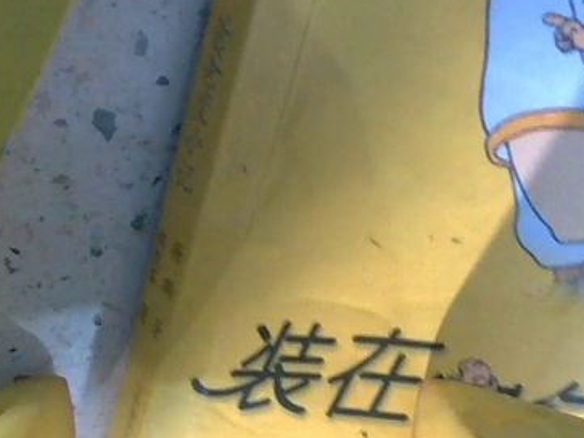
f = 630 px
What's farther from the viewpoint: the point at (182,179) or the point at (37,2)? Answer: point at (182,179)
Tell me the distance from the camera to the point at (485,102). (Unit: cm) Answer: 9
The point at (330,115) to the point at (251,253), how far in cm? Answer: 2
